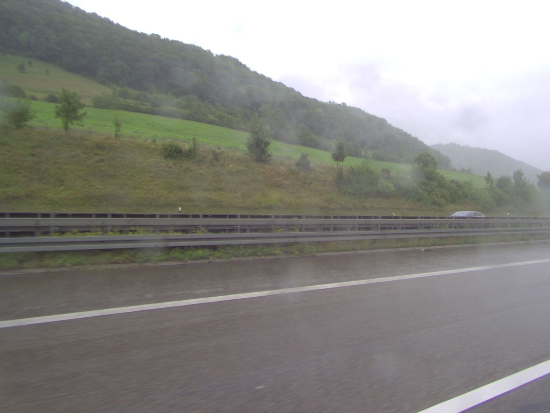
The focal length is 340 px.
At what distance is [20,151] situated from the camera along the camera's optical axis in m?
32.6

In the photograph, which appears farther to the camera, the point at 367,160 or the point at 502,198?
the point at 502,198

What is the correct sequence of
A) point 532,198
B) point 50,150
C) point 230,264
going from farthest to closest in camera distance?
point 532,198 > point 50,150 > point 230,264

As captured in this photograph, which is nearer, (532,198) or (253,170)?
(253,170)

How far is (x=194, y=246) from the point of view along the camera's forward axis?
998 centimetres

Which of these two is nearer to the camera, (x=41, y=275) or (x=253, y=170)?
(x=41, y=275)

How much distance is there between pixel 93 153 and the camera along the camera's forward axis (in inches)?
1429

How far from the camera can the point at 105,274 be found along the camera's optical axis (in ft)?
28.1

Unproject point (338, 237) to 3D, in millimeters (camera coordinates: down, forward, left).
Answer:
(1056, 11859, -2240)

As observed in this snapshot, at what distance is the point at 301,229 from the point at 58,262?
809 centimetres

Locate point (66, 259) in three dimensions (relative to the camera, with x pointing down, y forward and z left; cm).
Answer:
(121, 834, 493)

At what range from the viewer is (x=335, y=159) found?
52439mm

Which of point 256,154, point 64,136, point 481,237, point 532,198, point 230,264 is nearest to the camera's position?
point 230,264

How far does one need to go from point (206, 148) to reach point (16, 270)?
38202mm

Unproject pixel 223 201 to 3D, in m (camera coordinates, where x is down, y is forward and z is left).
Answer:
(-0.48, 33.92, 5.07)

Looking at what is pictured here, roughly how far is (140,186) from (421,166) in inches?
1798

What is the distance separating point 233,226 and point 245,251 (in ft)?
5.99

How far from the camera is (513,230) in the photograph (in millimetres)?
17366

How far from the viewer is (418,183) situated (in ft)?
171

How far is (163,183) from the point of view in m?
34.4

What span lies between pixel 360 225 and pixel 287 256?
4095 millimetres

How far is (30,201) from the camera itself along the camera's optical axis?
26895mm

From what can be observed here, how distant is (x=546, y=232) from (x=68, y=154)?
1580 inches
